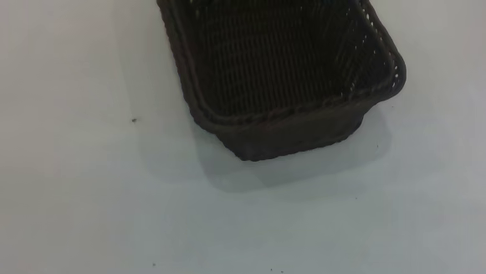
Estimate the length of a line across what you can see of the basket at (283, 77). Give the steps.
Actual size: about 19.8 cm
Edges: (181, 80), (404, 80)
Apparent size = 404 - 181 = 223 px
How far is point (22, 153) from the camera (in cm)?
52.9
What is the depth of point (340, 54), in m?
0.551
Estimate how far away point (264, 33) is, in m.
0.616
